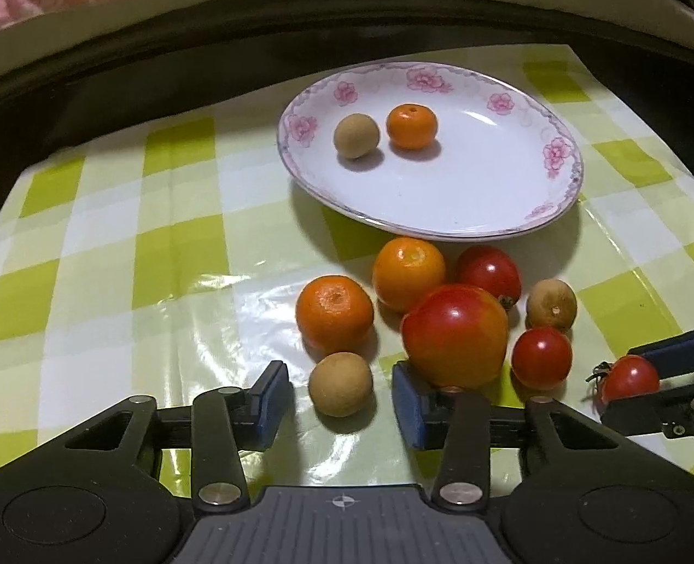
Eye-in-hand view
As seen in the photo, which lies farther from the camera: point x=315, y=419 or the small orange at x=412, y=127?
the small orange at x=412, y=127
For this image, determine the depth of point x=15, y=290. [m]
0.194 meters
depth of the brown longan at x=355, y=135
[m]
0.232 meters
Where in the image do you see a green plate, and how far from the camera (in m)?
not in this picture
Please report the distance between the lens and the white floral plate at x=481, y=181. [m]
0.235 meters
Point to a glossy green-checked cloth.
x=152, y=248
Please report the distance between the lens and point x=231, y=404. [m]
0.109 meters
